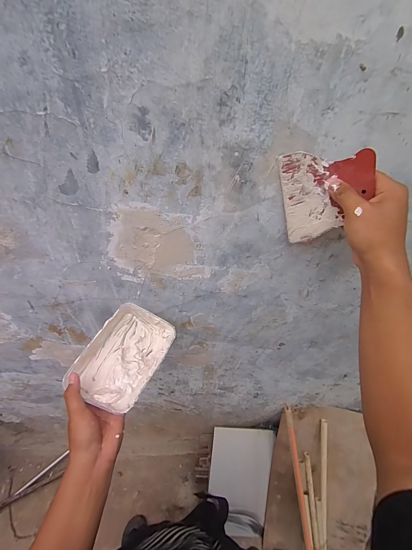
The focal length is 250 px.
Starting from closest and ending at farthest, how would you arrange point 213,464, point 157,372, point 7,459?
point 157,372, point 213,464, point 7,459

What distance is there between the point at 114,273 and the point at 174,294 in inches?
4.62

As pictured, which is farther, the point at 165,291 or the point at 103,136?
the point at 165,291

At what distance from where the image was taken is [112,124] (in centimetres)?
29.1

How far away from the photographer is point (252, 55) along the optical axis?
0.252m

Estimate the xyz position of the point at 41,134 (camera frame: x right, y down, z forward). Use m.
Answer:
(-0.192, -0.164, 0.296)

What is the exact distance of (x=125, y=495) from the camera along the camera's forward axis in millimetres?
1221

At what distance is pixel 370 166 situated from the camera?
295mm

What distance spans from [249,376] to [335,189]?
2.029 ft

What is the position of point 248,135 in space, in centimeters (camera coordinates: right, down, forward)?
(5.0, -16.6, 30.3)

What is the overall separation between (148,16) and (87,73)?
3.13 inches

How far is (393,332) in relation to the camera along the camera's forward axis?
0.284 meters

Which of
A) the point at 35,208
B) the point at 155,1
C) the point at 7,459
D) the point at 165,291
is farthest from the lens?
the point at 7,459

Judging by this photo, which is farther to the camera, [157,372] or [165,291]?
[157,372]

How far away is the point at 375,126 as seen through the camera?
29.7cm

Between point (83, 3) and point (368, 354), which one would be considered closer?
point (83, 3)

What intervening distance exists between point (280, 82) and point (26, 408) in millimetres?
1148

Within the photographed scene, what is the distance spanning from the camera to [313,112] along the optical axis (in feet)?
0.940

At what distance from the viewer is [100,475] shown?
13.76 inches

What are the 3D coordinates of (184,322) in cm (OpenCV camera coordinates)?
(-4.7, 10.5, 56.7)

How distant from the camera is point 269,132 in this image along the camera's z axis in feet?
0.988

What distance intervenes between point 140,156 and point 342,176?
251 mm

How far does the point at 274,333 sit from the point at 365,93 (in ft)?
1.572
